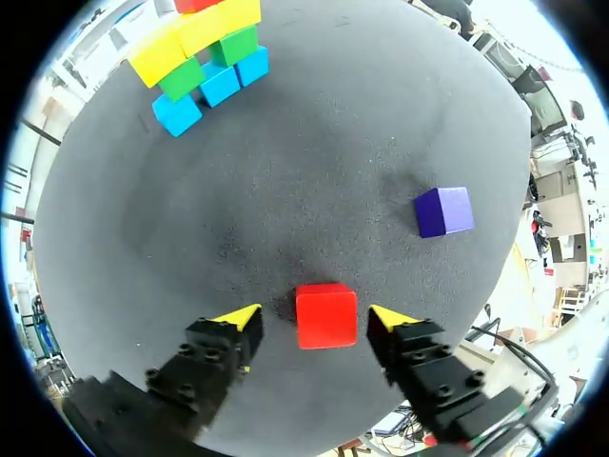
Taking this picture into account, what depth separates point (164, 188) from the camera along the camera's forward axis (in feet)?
0.396

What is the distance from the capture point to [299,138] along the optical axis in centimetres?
13.2

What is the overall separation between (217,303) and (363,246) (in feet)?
0.341

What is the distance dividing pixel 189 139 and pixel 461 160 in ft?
0.790

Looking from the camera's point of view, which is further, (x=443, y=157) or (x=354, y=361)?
(x=443, y=157)

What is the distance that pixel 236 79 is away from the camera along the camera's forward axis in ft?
0.392

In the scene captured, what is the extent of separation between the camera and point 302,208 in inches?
5.00

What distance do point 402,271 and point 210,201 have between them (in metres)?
0.141

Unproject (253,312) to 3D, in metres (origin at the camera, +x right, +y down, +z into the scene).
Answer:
(-0.029, 0.039, 0.089)

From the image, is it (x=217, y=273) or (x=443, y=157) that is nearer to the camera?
(x=217, y=273)

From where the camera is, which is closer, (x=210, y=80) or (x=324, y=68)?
(x=210, y=80)

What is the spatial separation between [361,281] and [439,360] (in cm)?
7.6

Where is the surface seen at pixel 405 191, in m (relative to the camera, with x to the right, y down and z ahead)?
(0.067, -0.030, 0.134)

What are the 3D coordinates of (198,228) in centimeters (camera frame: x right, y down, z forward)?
(-7.9, -0.3, 12.0)

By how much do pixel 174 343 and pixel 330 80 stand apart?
0.254 meters

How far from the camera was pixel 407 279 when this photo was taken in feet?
0.419

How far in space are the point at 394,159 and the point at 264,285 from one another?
12.9cm

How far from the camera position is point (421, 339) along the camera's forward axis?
0.211 feet

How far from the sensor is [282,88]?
0.447ft

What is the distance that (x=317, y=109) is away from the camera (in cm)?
13.6

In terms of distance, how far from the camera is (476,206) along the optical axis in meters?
0.140
